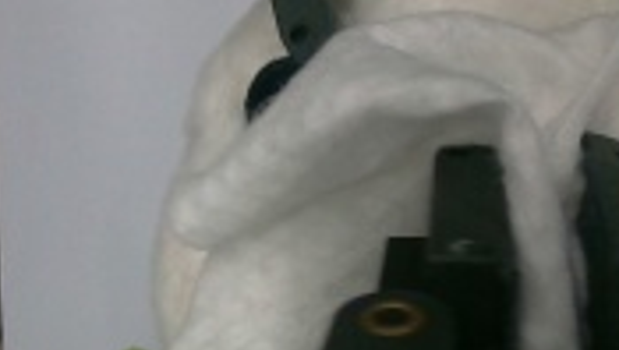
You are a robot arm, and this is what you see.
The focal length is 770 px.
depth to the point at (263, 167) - 99 mm
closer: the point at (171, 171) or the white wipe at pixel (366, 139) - the white wipe at pixel (366, 139)
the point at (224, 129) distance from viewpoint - 146 mm
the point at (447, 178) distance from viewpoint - 87 mm
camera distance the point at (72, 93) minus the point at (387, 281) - 169 mm
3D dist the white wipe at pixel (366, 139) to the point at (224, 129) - 55 mm
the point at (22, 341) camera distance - 238 mm
